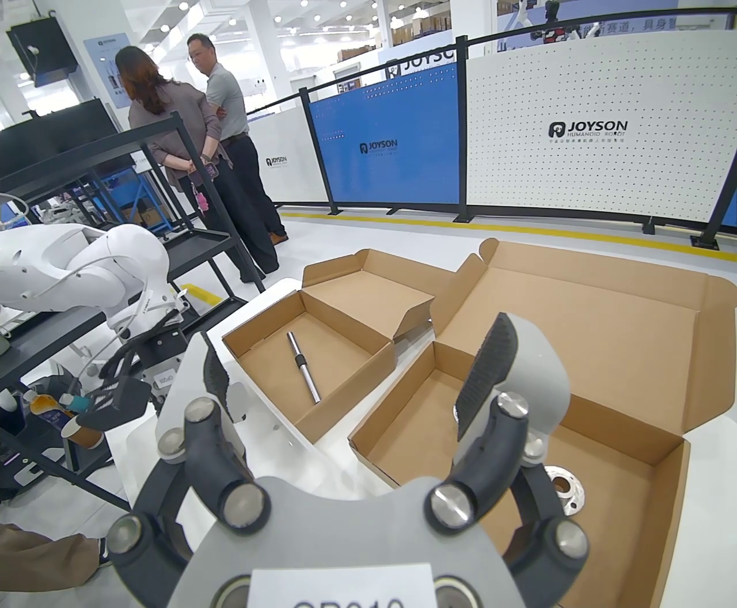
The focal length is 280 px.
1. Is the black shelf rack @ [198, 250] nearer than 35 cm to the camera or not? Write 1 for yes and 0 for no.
0
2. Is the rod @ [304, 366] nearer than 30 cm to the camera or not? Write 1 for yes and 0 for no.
0
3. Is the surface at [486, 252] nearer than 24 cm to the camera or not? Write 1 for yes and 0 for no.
0
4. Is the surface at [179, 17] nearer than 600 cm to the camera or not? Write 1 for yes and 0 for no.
1
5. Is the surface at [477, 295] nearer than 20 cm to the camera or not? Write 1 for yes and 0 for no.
0
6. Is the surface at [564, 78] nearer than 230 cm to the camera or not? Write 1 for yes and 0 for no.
1
